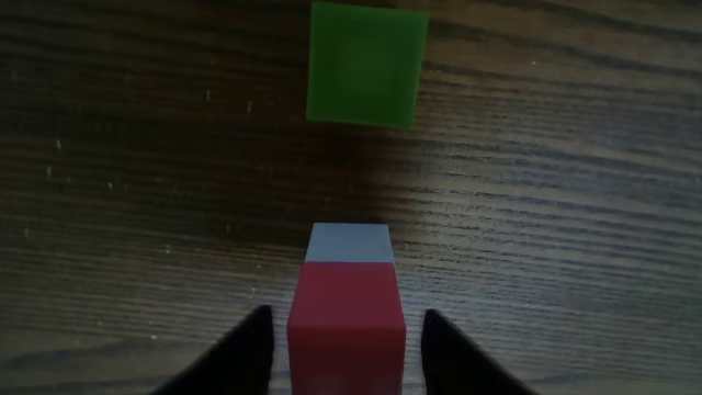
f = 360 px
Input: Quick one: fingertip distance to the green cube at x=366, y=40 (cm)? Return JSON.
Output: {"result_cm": 7.3}
